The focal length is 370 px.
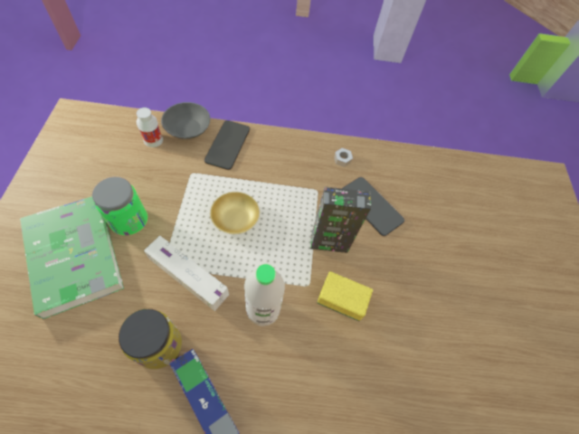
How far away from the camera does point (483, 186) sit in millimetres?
920

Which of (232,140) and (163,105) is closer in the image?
(232,140)

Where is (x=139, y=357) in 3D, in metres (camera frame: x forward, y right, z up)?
(0.566, -0.231, -0.217)

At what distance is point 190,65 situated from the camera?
2311 mm

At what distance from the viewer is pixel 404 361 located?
0.696m

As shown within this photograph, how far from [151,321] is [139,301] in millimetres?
136

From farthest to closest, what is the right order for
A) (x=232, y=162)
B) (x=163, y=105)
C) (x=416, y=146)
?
(x=163, y=105), (x=416, y=146), (x=232, y=162)

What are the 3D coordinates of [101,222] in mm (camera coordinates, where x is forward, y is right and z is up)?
(753, -384, -12)

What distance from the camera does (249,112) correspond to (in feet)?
7.060

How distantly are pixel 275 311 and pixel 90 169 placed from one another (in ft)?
1.824

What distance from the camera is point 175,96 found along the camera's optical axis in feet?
7.119

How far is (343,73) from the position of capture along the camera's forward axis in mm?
2388

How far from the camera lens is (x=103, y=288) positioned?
2.252 ft

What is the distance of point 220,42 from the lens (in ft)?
8.030

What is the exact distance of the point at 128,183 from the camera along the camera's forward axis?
709mm

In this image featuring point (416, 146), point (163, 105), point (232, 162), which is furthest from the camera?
point (163, 105)

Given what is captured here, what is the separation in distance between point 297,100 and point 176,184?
1.550 metres

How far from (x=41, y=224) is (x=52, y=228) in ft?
0.080

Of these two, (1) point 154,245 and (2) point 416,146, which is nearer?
(1) point 154,245

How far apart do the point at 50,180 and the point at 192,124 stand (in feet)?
1.140

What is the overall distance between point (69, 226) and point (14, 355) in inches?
9.76

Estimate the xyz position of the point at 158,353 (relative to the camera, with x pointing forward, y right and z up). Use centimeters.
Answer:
(58.2, -20.7, -21.5)
